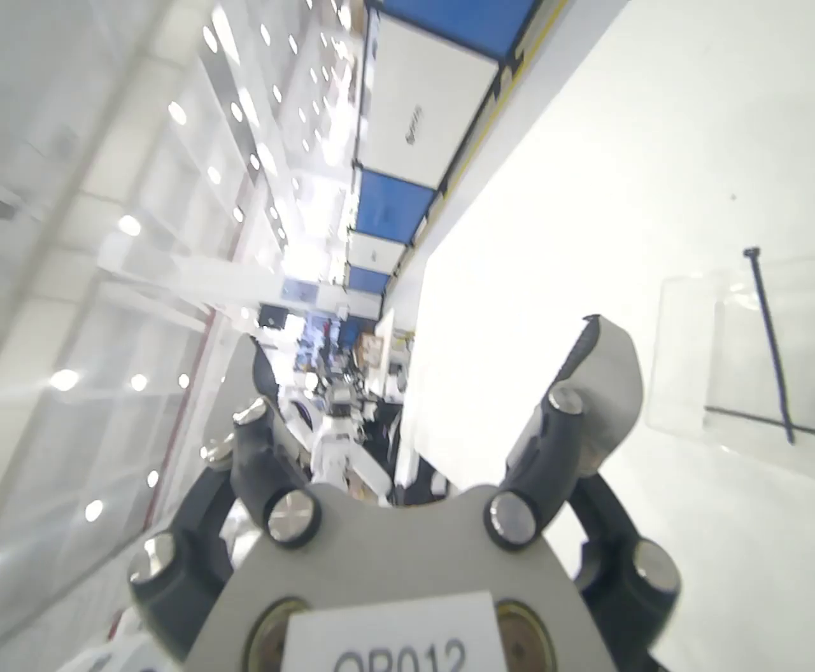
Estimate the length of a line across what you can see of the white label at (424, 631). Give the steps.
True size ≈ 3.3 cm
Edges: (287, 631), (498, 631)
Size in pixels = 498 − 287 = 211 px
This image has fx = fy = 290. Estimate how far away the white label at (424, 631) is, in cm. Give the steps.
Distance from the camera = focal length × true size / size in pixels = 290 × 3.3 / 211 = 4.5 cm
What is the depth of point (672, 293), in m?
0.209
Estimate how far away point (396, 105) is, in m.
2.184
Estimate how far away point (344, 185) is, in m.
5.279
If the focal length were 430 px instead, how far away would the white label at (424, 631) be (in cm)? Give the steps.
Distance from the camera = focal length × true size / size in pixels = 430 × 3.3 / 211 = 6.7 cm
